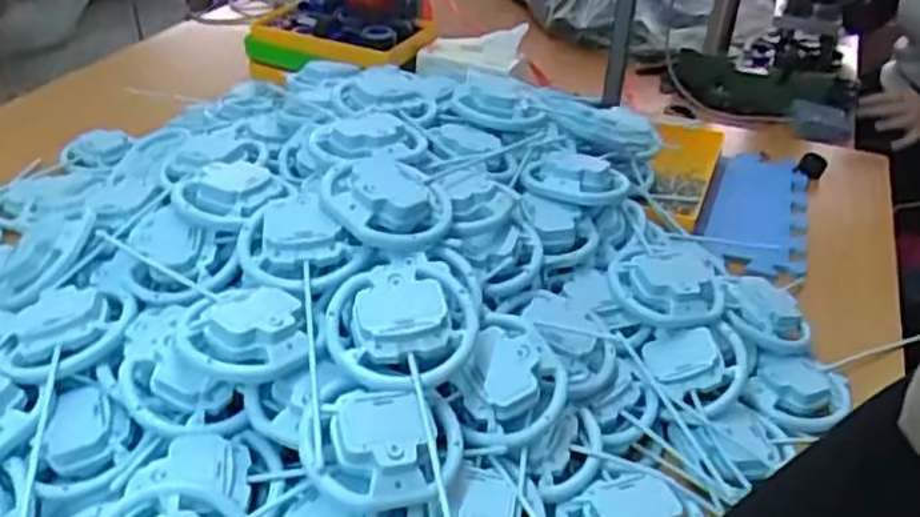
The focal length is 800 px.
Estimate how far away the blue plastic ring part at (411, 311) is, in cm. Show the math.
Opposite edges: (325, 319), (480, 319)
Real span ~ 10.8 cm
Span in pixels = 480 - 325 = 155 px
Distance = focal length * real span / span in pixels = 800 * 10.8 / 155 = 55.7 cm
